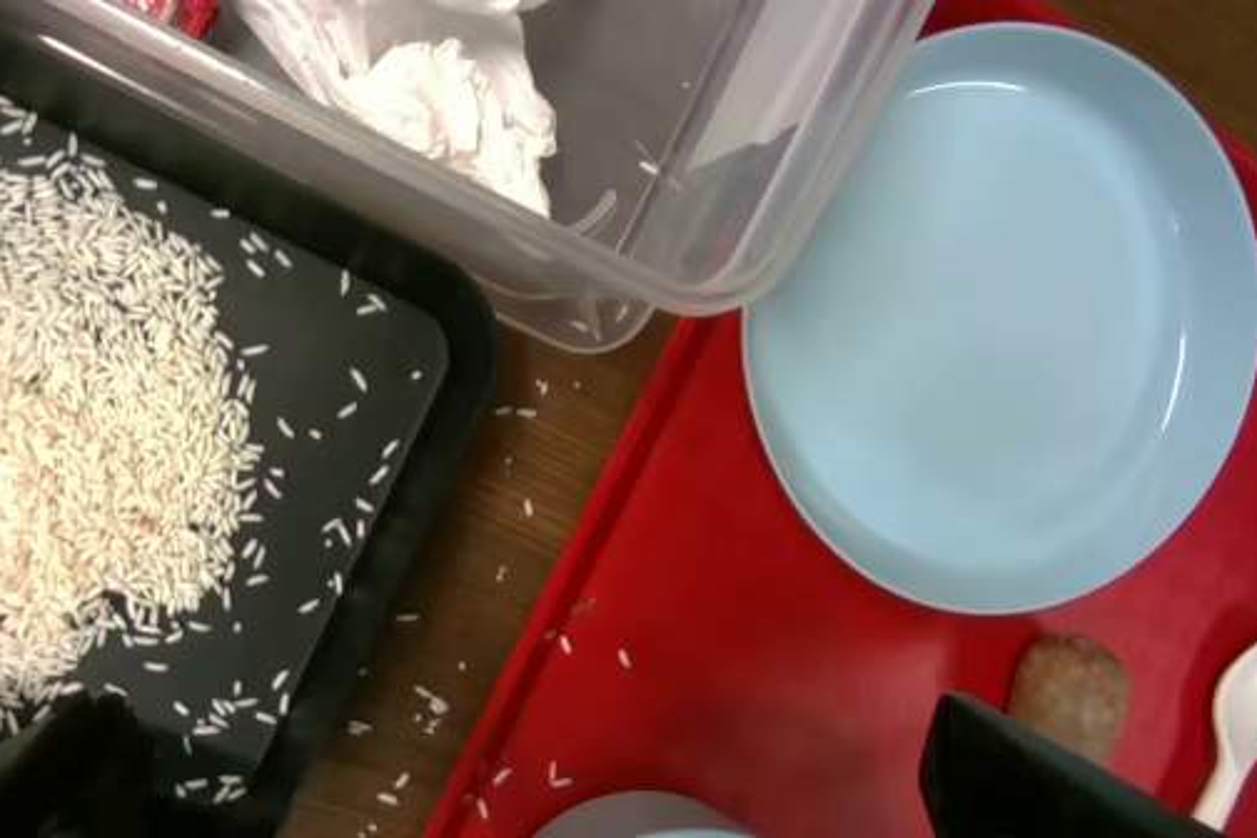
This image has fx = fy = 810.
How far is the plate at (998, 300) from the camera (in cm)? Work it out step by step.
Real size: about 18.2 cm
Edges: (864, 571), (1175, 93)
Size in pixels = sqrt((1175 - 864)^2 + (571 - 93)^2) = 570 px
Distance = focal length * real size / size in pixels = 810 * 18.2 / 570 = 25.9 cm
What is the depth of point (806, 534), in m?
0.270
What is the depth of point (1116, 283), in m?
0.278
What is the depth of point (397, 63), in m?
0.215
